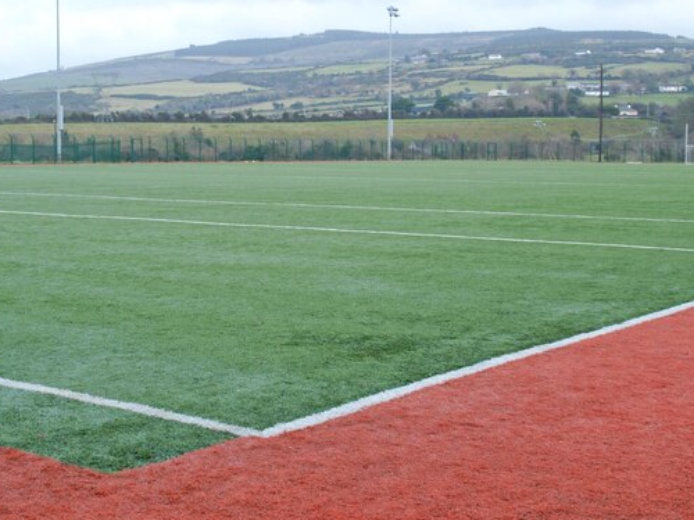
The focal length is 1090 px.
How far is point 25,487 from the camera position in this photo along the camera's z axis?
4.19 m

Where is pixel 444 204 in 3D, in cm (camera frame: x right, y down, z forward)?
(192, -109, 2137)

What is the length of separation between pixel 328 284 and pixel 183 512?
5.83 m

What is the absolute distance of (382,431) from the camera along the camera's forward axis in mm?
4932

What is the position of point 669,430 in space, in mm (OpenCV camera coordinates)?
(1469, 777, 4973)

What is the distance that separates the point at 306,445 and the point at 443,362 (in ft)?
6.12

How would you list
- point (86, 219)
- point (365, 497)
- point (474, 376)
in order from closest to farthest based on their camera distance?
point (365, 497) < point (474, 376) < point (86, 219)

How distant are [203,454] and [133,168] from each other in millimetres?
46359

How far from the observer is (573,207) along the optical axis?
20.6 metres

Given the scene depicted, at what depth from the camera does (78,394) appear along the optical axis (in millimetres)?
5624

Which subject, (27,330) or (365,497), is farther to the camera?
(27,330)

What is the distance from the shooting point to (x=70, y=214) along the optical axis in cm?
1846

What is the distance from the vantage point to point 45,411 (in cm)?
531

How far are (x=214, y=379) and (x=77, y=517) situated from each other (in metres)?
2.15

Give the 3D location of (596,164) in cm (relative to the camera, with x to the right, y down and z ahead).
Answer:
(1450, -557, 6325)

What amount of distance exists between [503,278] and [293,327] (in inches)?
125

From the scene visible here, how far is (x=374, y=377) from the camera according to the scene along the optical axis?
19.7ft

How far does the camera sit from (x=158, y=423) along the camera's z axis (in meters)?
5.07

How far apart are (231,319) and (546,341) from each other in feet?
7.49

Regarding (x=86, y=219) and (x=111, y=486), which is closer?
(x=111, y=486)

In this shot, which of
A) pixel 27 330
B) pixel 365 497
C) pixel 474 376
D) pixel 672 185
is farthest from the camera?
pixel 672 185

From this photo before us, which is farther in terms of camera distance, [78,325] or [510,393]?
[78,325]

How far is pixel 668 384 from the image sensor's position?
5885 mm
